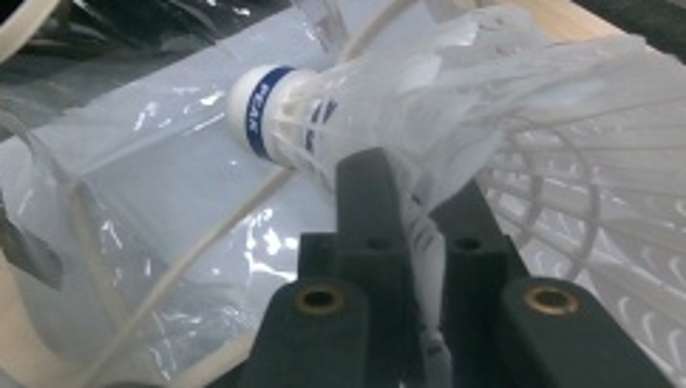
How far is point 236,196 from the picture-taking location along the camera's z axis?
41.7 cm

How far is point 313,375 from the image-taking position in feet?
0.199

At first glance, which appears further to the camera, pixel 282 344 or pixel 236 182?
pixel 236 182

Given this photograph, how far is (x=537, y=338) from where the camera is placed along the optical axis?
66 mm

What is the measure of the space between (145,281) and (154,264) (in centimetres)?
1.3

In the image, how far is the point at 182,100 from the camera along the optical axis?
1.485 feet

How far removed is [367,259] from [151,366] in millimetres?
309

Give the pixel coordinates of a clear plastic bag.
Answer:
[69,148]

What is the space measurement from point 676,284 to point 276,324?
12.3cm

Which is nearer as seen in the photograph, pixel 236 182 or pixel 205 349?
pixel 205 349

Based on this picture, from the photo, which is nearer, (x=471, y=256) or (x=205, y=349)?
(x=471, y=256)

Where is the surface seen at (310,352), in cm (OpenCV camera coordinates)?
(-0.3, 1.6, 6.4)

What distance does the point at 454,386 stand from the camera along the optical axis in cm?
8.1

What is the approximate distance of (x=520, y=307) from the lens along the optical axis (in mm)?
71

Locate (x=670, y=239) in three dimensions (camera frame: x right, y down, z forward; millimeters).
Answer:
(81, 11, 153)

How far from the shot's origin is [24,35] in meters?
0.261

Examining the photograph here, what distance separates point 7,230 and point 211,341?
12.5 cm

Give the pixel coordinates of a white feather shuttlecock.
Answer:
[534, 148]

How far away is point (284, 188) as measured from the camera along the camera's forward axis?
0.419 meters
